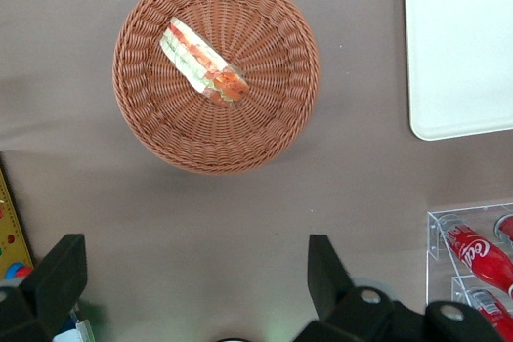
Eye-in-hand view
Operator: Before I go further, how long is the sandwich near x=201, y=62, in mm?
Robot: 149 millimetres.
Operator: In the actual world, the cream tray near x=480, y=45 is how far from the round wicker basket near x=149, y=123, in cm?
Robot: 51.7 centimetres.
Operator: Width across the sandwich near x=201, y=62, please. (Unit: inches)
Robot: 2.0 inches.
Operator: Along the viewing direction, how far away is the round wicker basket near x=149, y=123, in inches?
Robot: 22.5 inches.
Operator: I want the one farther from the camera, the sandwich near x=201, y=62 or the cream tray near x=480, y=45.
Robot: The cream tray.
